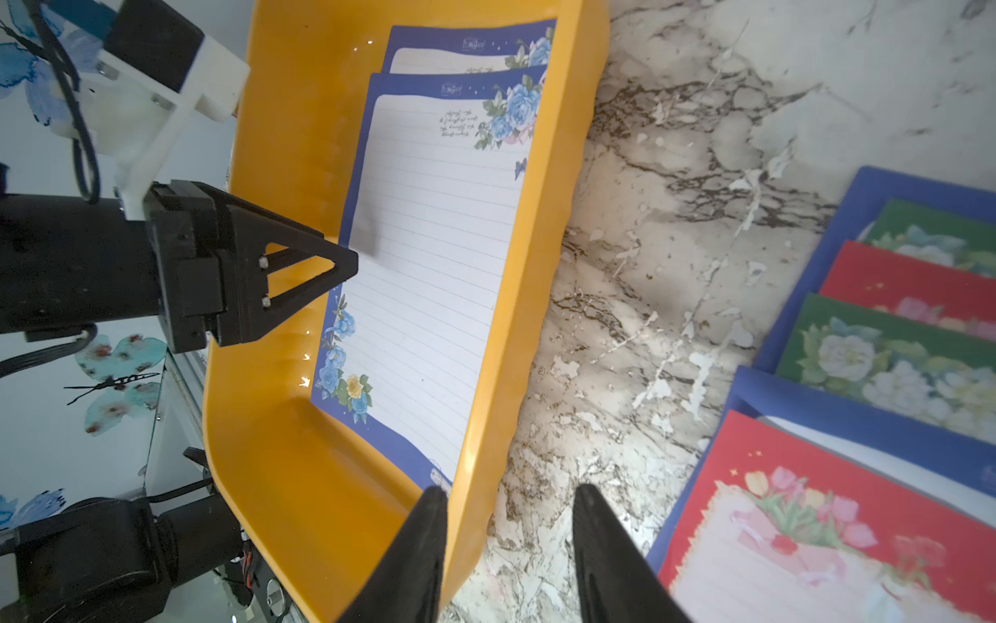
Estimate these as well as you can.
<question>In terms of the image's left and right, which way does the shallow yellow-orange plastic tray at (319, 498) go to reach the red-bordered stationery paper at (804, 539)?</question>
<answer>Right</answer>
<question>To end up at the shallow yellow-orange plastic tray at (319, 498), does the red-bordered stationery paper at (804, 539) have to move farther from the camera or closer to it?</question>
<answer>Farther</answer>
